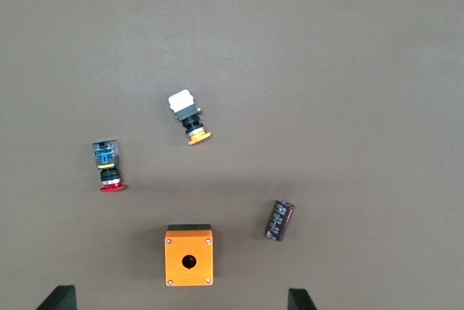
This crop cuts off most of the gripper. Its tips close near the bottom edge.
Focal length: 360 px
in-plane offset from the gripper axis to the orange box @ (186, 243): Left 19 millimeters; down 99 millimeters.
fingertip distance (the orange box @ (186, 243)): 380 millimeters.
